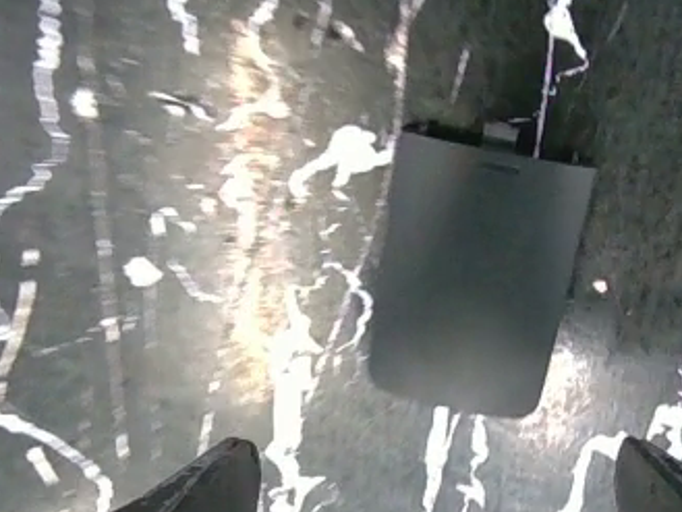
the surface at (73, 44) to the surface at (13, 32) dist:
0.013 meters
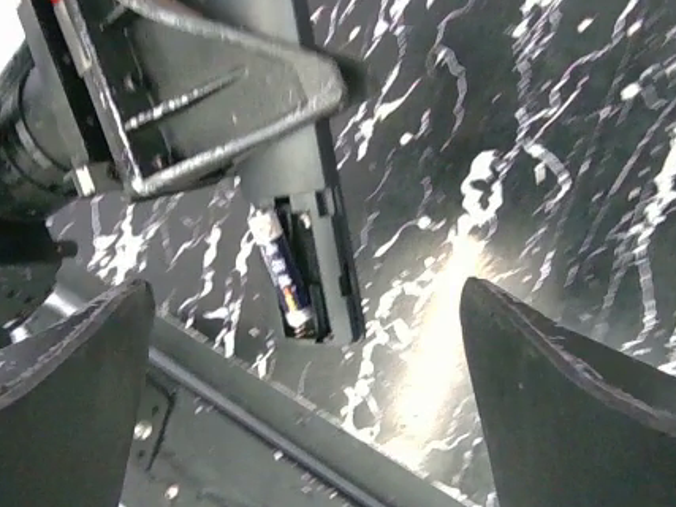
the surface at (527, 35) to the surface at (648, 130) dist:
0.092 meters
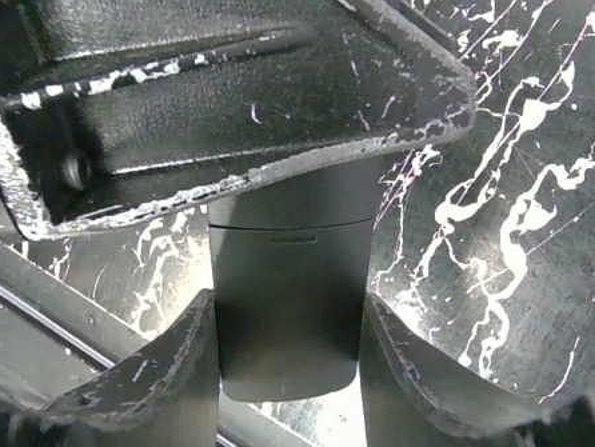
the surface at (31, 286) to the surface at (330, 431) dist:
0.259 meters
